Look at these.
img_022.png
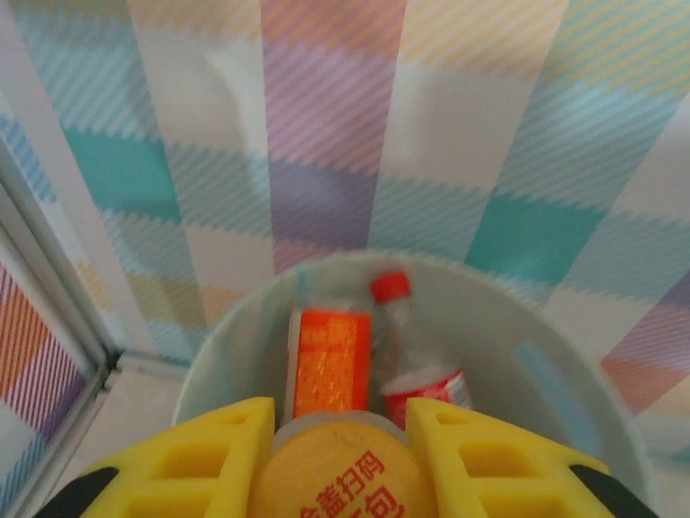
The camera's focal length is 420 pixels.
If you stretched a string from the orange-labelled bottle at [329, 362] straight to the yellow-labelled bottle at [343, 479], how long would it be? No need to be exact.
21 centimetres.
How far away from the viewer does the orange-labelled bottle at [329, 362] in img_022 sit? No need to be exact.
27 centimetres.
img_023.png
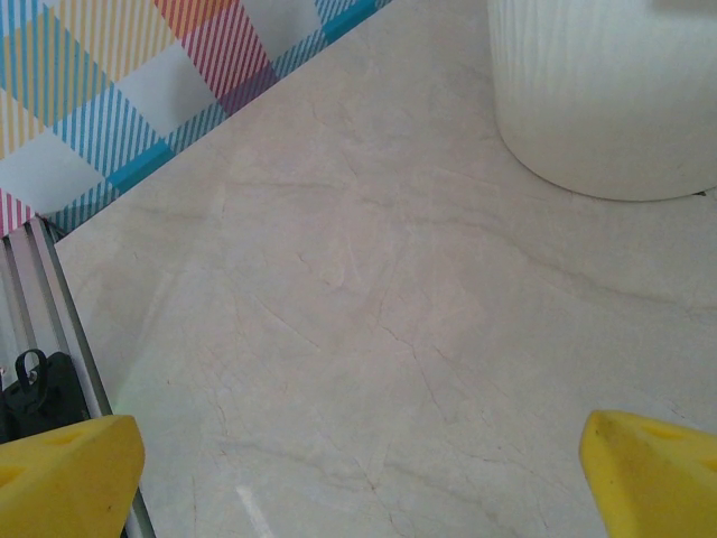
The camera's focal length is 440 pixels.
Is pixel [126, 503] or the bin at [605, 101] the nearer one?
Pixel [126, 503].
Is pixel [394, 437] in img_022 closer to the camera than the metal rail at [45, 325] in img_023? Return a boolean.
True
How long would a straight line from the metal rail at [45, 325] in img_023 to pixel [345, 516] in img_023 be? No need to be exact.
36 centimetres.
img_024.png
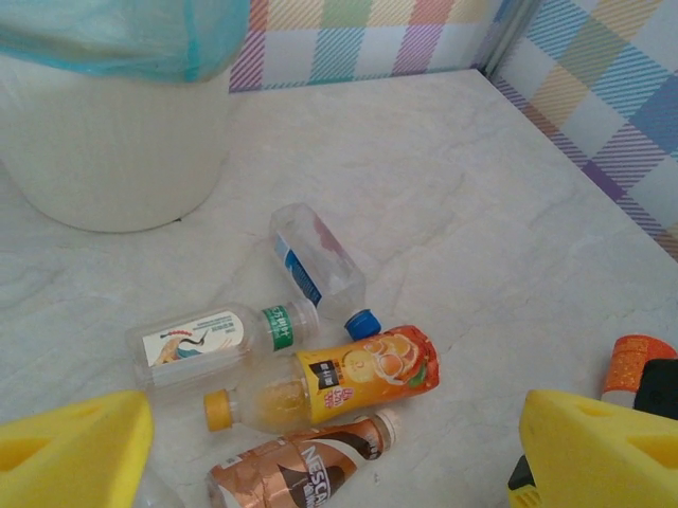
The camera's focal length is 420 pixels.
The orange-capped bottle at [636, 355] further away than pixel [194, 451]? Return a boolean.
True
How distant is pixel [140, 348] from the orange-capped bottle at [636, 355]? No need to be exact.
49 centimetres.
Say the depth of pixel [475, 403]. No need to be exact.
42 centimetres.
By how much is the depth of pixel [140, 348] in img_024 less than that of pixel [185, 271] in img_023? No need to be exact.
11 centimetres.
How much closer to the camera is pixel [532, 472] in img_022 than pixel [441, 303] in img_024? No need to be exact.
42 centimetres.
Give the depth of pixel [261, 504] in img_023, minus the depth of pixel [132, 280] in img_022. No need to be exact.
-17 centimetres.
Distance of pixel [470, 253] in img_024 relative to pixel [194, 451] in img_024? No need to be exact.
39 centimetres.
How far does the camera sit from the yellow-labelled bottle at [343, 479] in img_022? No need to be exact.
7 centimetres.
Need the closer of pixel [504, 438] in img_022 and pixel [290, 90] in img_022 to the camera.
Pixel [504, 438] in img_022.
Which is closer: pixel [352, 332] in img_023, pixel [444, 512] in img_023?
Pixel [444, 512] in img_023.
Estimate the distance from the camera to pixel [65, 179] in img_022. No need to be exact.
38 centimetres.
